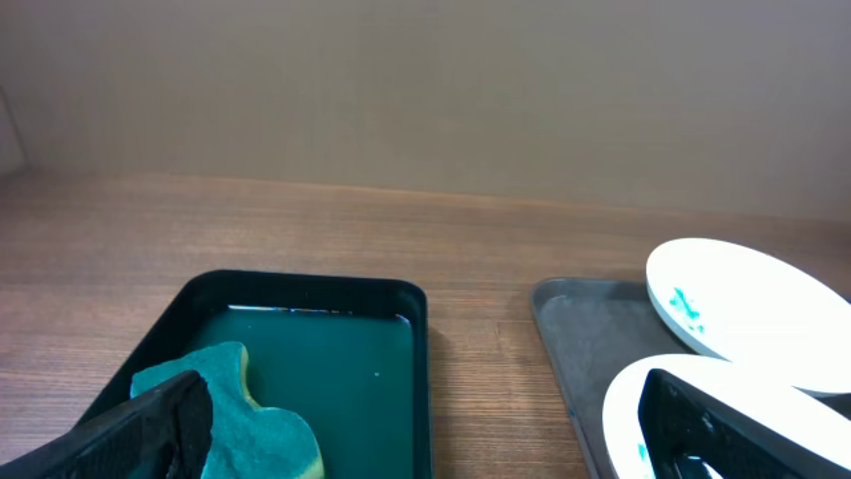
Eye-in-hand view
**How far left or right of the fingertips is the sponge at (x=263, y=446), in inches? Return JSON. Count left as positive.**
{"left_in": 3}

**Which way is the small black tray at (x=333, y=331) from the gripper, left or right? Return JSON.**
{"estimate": "left"}

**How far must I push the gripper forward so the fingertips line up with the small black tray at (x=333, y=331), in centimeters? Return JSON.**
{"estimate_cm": 21}

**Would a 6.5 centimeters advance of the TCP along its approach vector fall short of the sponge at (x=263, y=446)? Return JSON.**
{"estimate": true}

